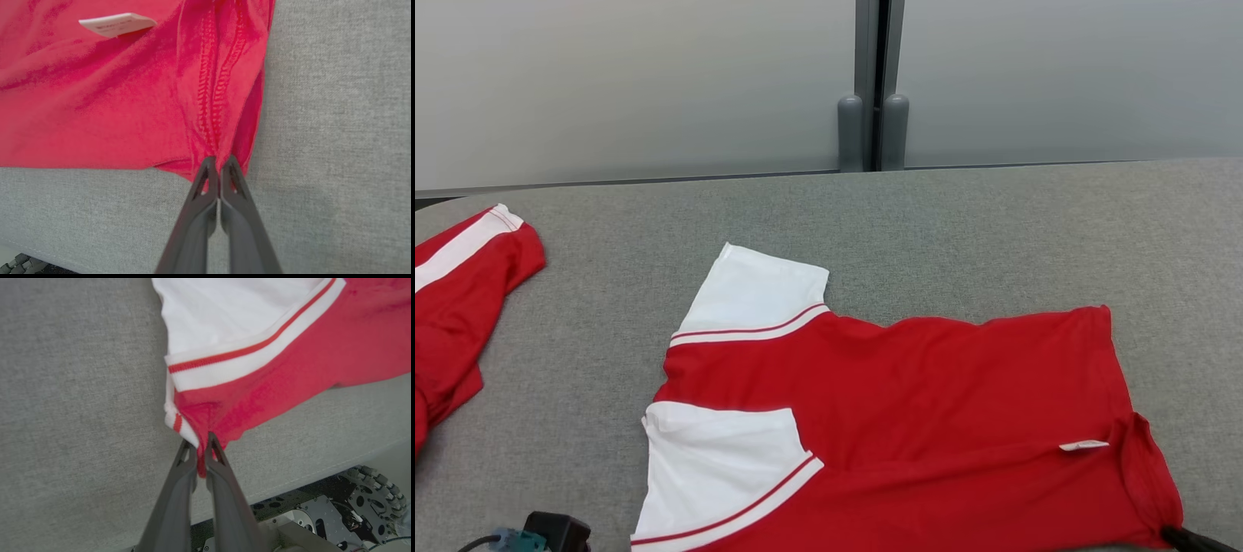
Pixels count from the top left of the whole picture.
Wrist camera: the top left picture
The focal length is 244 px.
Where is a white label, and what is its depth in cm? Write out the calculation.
Pixel: (116, 24)
Edges: (89, 29), (154, 20)
Apparent size = √((154 - 89)² + (29 - 20)²) = 66 px
Actual size ≈ 4.3 cm
Distance from the camera = focal length × actual size / apparent size = 244 × 4.3 / 66 = 15.9 cm
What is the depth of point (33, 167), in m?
0.182
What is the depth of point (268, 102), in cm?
12.8
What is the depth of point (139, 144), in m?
0.153
